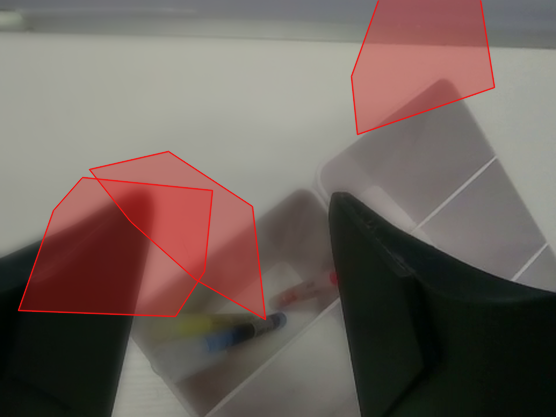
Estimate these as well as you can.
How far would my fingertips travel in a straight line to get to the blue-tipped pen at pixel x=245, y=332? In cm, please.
14.8 cm

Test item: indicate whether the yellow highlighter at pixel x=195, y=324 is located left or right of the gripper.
Left

